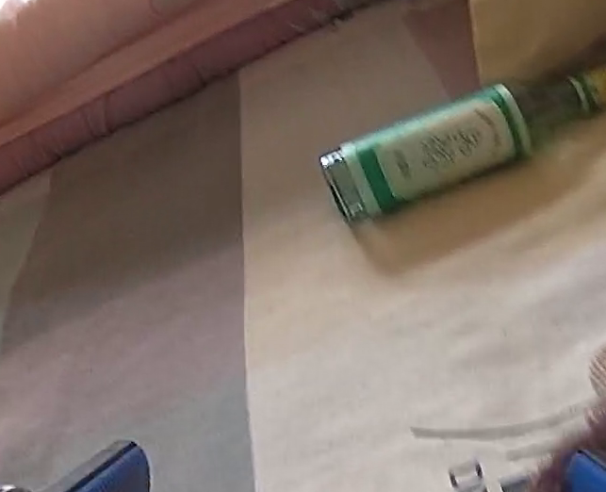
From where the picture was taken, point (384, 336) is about 0.413 m away.
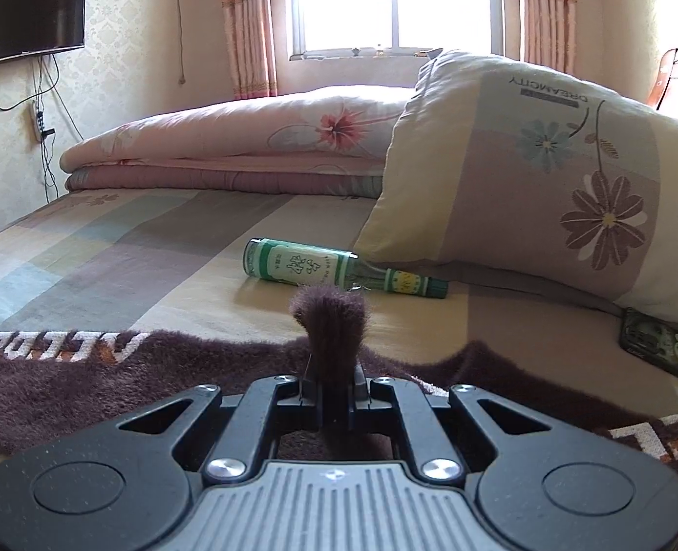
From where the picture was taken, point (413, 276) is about 0.439 m away.
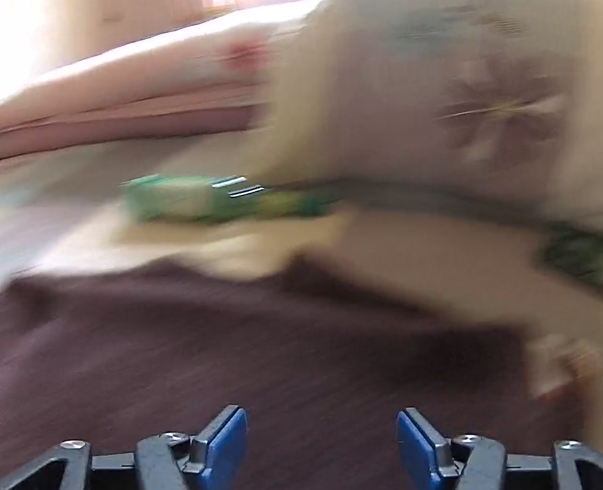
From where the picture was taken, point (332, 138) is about 0.472 m away.
